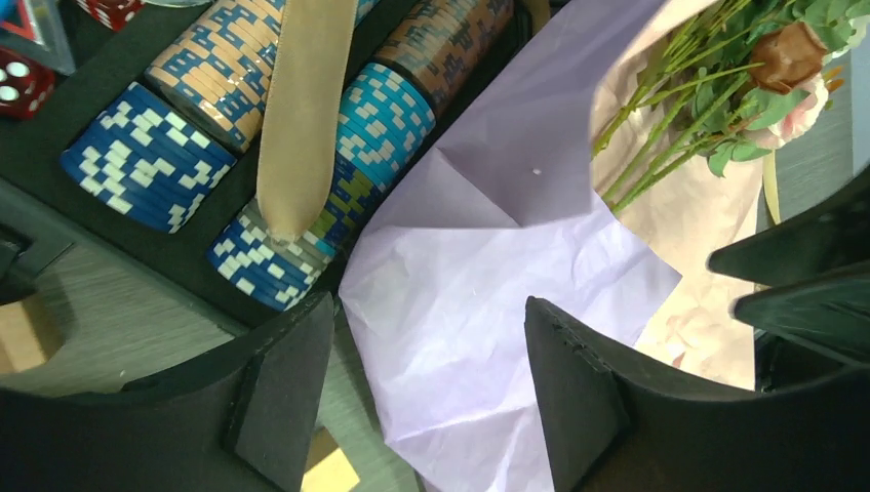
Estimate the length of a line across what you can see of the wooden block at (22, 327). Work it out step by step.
Actual size ≈ 2.4 cm
Opposite edges: (14, 302), (34, 365)
Apparent size = √((34 − 14)² + (365 − 302)²) = 66 px
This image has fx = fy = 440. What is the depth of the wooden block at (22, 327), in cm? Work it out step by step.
Distance from the camera = focal length × actual size / apparent size = 440 × 2.4 / 66 = 16.0 cm
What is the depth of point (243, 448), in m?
0.078
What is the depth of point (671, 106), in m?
0.352
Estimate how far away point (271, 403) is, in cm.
9.2
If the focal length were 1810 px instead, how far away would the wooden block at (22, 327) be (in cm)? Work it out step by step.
Distance from the camera = focal length × actual size / apparent size = 1810 × 2.4 / 66 = 65.8 cm
